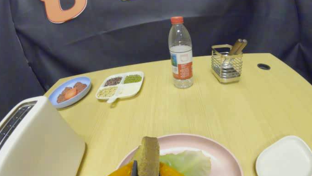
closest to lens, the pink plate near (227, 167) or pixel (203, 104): the pink plate near (227, 167)
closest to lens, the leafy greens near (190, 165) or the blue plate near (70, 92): the leafy greens
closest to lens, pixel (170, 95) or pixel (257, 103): pixel (257, 103)
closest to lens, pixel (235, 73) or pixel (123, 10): pixel (235, 73)
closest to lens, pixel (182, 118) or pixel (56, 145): pixel (56, 145)
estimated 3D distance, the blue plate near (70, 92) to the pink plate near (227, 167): 56.5 centimeters
